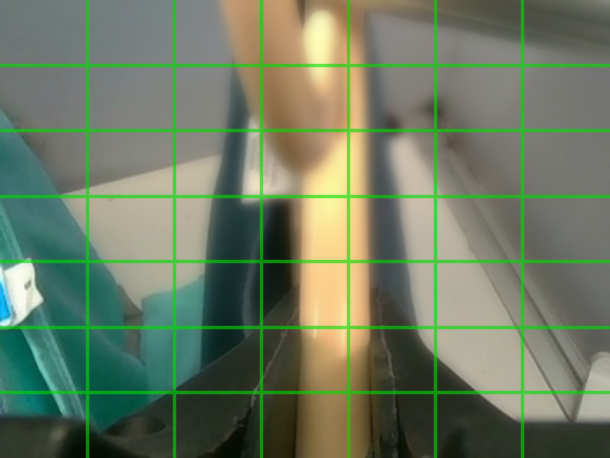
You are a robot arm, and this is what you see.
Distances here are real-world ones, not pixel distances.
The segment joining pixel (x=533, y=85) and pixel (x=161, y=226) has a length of 383 mm.
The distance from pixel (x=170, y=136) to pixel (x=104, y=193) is 88 mm.
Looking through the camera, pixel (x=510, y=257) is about 692 mm away.
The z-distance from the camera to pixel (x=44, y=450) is 34 mm.
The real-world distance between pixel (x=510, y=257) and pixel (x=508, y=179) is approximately 83 mm.
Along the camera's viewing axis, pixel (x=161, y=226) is 687 mm out.
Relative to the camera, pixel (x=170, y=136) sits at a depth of 705 mm.
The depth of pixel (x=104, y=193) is 708 mm.
